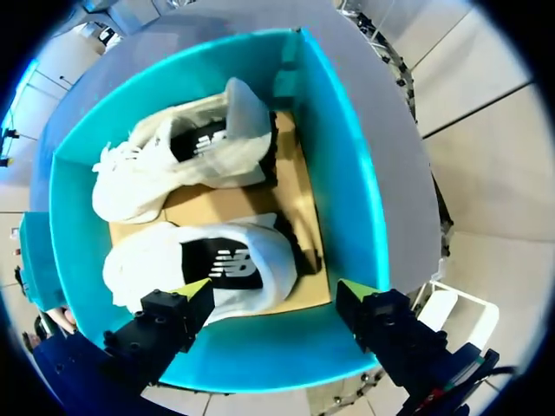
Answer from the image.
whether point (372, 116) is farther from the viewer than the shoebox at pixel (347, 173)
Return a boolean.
True

